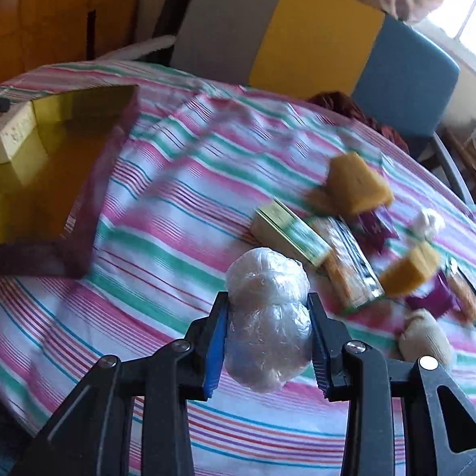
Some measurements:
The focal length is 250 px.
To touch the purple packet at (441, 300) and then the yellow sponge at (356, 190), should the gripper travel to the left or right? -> left
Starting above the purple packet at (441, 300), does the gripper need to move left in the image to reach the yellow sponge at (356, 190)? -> yes
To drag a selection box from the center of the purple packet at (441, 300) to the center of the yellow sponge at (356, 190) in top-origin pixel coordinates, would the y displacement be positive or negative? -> negative
